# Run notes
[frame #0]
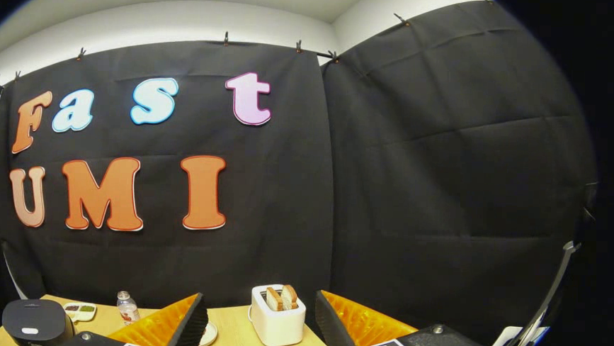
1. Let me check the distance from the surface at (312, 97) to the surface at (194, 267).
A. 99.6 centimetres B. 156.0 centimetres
A. 99.6 centimetres
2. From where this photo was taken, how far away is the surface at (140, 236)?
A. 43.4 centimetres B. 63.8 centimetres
B. 63.8 centimetres
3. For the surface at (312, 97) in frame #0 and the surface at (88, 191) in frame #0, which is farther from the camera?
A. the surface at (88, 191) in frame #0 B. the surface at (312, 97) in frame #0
B. the surface at (312, 97) in frame #0
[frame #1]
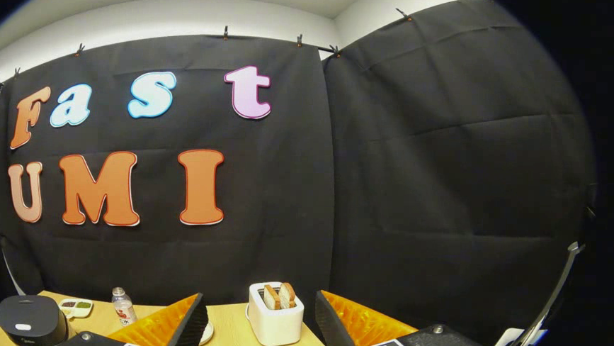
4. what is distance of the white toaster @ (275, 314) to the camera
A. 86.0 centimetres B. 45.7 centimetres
B. 45.7 centimetres
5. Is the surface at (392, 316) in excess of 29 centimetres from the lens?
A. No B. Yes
B. Yes
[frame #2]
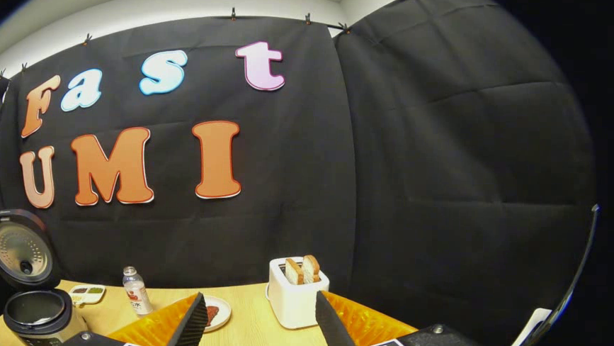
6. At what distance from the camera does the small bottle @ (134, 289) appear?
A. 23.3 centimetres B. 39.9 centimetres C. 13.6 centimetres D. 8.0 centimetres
B. 39.9 centimetres
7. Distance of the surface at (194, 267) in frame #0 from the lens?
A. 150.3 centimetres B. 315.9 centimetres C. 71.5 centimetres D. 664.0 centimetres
C. 71.5 centimetres
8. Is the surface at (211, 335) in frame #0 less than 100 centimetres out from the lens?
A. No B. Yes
B. Yes
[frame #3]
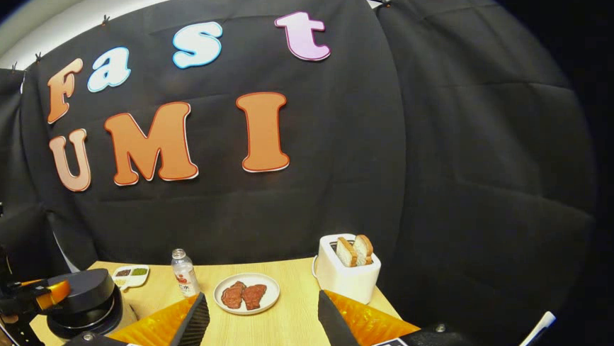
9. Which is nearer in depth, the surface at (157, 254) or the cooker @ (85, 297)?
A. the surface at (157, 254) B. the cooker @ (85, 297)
B. the cooker @ (85, 297)
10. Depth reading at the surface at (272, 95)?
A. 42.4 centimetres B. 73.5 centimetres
B. 73.5 centimetres
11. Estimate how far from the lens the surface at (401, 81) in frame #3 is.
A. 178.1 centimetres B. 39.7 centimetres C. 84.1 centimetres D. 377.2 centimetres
C. 84.1 centimetres
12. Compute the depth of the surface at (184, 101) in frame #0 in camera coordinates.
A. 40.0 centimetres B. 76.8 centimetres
B. 76.8 centimetres
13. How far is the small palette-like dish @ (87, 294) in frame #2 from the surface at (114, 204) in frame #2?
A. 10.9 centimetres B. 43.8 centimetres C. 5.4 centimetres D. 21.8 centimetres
B. 43.8 centimetres
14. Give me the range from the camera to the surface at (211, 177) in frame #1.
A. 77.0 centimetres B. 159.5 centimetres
A. 77.0 centimetres
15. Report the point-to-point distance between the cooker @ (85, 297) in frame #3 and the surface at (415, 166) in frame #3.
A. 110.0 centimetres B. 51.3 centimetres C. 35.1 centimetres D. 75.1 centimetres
A. 110.0 centimetres
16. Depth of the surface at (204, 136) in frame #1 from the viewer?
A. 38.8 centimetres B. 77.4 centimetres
B. 77.4 centimetres
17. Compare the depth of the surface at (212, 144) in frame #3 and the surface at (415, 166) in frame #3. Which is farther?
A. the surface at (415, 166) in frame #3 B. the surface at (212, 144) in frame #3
A. the surface at (415, 166) in frame #3
